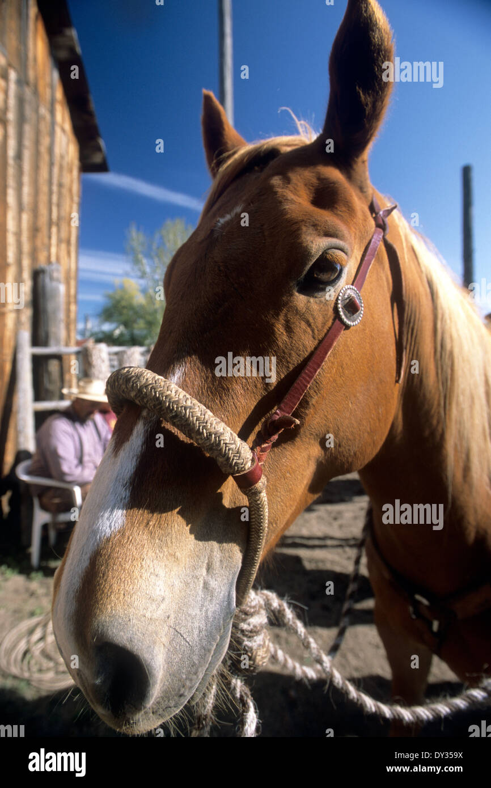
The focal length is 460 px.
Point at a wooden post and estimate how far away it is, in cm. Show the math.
Pixel: (48, 329)
Endpoints: (48, 398), (51, 262)
Apparent size = √((51 − 48)² + (398 − 262)²) = 136 px
Real size ≈ 110.4 cm
Distance = focal length × real size / apparent size = 460 × 110.4 / 136 = 373.4 cm
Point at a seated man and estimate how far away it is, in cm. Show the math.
Pixel: (71, 445)
Endpoints: (47, 510), (94, 381)
Apparent size = √((94 − 47)² + (510 − 381)²) = 137 px
Real size ≈ 91.7 cm
Distance = focal length × real size / apparent size = 460 × 91.7 / 137 = 307.9 cm
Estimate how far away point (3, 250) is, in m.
3.33
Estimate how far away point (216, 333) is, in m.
0.96
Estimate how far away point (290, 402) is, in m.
0.98
